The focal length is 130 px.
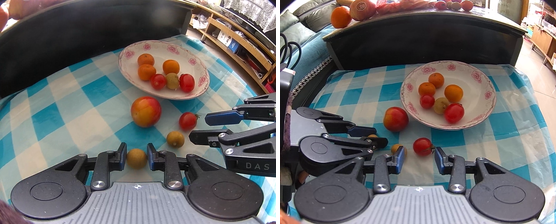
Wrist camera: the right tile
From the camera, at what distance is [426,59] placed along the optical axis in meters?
0.315

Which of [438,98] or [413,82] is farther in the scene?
[413,82]

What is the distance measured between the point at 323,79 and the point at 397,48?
0.340 meters

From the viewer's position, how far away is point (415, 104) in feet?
0.767

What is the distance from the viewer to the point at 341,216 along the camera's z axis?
3.1cm

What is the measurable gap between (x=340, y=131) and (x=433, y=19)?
29.4cm

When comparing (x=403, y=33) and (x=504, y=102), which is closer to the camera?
(x=504, y=102)

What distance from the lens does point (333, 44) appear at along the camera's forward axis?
32.8 cm

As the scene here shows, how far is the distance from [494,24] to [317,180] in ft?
1.178

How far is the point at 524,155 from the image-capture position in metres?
0.158

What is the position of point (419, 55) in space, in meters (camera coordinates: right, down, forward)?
(0.000, -0.170, 0.308)

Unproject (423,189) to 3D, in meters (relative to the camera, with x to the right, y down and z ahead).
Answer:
(0.002, 0.032, 0.053)

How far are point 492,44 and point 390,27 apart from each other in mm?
257

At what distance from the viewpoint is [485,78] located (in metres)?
0.224

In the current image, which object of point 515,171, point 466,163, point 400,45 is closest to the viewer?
point 466,163

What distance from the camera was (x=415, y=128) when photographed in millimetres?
222

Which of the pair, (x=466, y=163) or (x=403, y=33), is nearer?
(x=466, y=163)

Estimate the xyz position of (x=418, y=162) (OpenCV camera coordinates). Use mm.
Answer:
(-2, 66, 189)

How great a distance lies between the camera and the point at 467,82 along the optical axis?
0.832ft

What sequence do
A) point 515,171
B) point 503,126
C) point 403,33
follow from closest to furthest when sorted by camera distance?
point 515,171 → point 503,126 → point 403,33

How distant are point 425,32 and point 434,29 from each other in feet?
0.074

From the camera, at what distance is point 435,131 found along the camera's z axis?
21.5cm

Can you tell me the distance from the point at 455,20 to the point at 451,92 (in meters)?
0.173
